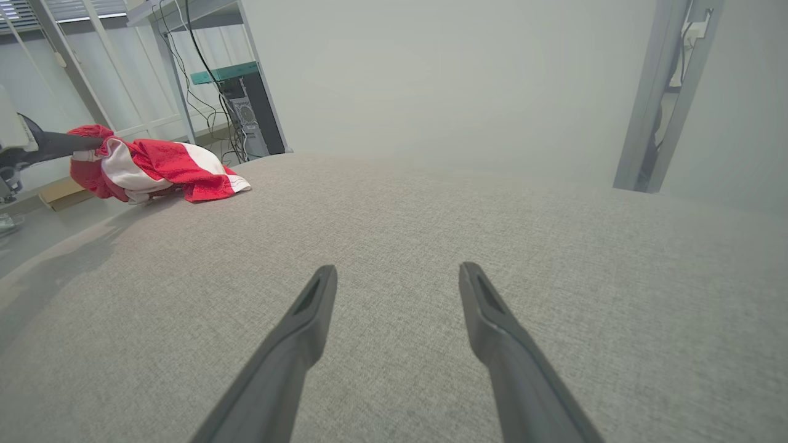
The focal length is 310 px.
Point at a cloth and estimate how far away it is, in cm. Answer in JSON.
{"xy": [135, 171], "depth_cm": 35.8}
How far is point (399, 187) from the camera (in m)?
0.335
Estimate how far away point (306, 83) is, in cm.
86.2
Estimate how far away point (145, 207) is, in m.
0.396
